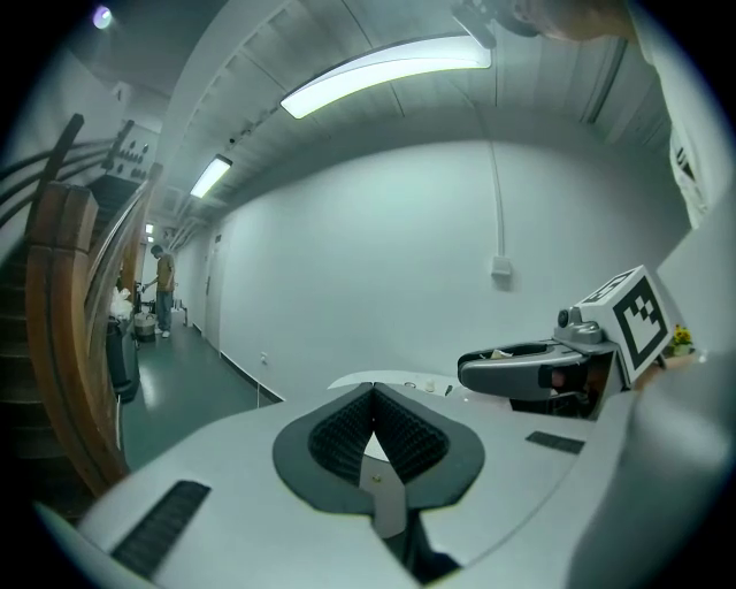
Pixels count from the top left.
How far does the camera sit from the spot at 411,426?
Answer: 7.0 cm.
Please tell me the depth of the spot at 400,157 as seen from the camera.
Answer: 101.8 cm.
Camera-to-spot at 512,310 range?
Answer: 70.3 cm.
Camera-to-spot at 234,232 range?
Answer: 211.9 cm.
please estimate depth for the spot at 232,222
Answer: 219.6 cm.
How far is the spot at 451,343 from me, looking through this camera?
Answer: 82.6 cm.
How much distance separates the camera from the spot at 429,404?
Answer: 7.8 cm.
